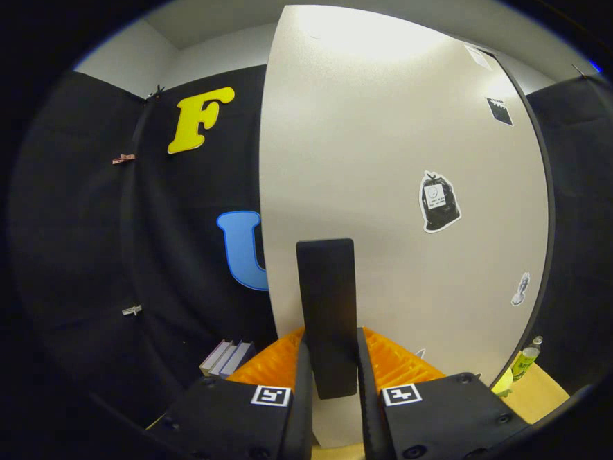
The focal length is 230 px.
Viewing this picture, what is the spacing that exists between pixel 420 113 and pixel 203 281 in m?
0.803

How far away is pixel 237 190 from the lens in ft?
2.340

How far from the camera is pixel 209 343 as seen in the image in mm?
745

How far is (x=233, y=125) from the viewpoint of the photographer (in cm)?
68.9

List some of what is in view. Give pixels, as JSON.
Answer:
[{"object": "dark upright handle", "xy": [325, 307]}, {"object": "shoe cabinet door", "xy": [388, 170]}, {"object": "small bottle", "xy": [525, 360]}]

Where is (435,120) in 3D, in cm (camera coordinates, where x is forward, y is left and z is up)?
(14.6, -10.3, 10.7)

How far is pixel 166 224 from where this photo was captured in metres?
0.730

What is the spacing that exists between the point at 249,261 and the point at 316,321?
60.7cm

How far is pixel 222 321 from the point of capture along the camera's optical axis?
0.733 m

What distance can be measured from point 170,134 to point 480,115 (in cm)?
96.0

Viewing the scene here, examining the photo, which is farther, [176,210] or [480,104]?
[176,210]

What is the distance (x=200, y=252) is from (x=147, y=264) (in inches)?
10.97

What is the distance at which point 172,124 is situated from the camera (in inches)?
27.67

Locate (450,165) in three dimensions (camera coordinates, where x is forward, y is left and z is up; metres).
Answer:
(0.150, -0.114, 0.061)

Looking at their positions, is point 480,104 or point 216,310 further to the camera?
point 216,310

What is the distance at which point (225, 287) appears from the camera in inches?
28.47

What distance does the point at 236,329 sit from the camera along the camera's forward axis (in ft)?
2.407
